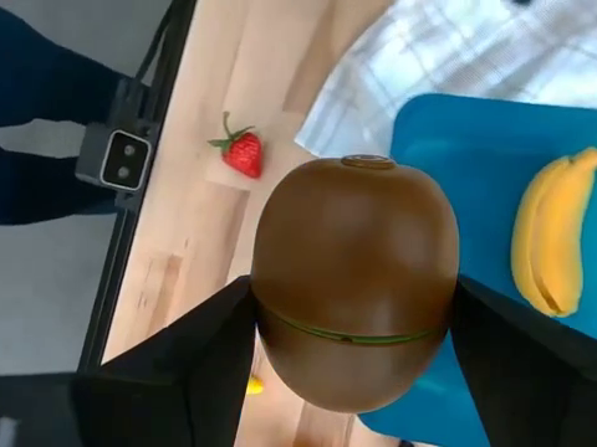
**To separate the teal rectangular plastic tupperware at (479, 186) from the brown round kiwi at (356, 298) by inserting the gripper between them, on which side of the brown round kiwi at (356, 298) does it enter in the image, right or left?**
Right

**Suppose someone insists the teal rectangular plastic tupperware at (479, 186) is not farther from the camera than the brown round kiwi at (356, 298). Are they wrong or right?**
Wrong

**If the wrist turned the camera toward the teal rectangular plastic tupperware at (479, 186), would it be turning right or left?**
Right

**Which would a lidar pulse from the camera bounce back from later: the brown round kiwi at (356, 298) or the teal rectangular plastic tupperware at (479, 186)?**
The teal rectangular plastic tupperware

